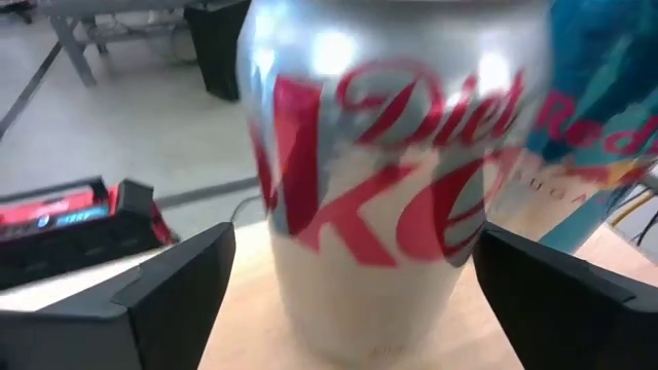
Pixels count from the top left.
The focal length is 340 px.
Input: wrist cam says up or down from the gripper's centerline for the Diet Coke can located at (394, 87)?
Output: up
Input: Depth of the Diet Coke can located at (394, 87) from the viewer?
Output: about 0.054 m
